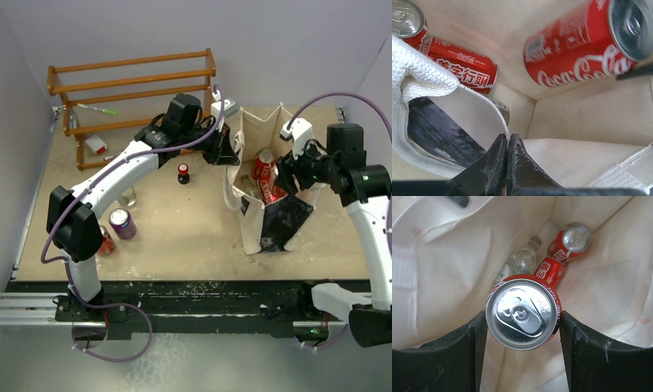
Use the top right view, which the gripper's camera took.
From the viewpoint of this photo, the strap handle at (400, 72) is 114 millimeters away.
The distance from the strap handle at (400, 72) to the spot at pixel (424, 1) is 250 millimeters.
In this photo, of the spot at pixel (526, 127) and the spot at pixel (447, 66), the more distant one is the spot at pixel (526, 127).
The spot at pixel (424, 31) lies at roughly 294 millimeters from the camera.
When the spot at pixel (424, 1) and the spot at pixel (430, 73) are compared by distance to the camera, the closer is the spot at pixel (430, 73).
Between the spot at pixel (545, 15) and the spot at pixel (409, 56), the one lying at greater depth is the spot at pixel (545, 15).
